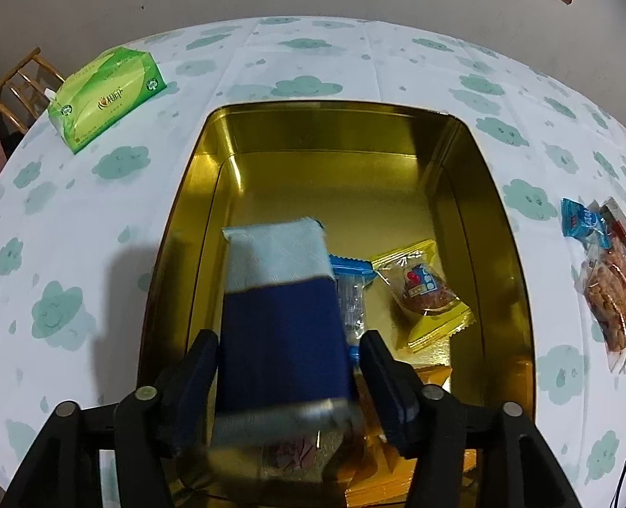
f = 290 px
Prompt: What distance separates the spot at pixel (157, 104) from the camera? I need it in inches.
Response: 10.0 inches

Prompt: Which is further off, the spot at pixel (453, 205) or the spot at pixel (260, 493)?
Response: the spot at pixel (453, 205)

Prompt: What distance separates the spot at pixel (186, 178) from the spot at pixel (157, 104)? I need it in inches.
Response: 7.7 inches

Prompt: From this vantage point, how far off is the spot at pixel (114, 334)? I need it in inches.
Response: 5.9 inches

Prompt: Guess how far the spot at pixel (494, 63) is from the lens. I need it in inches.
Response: 12.9 inches

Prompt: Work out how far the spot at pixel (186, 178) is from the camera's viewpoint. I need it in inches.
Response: 5.5 inches

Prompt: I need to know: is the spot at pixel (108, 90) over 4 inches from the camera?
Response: yes

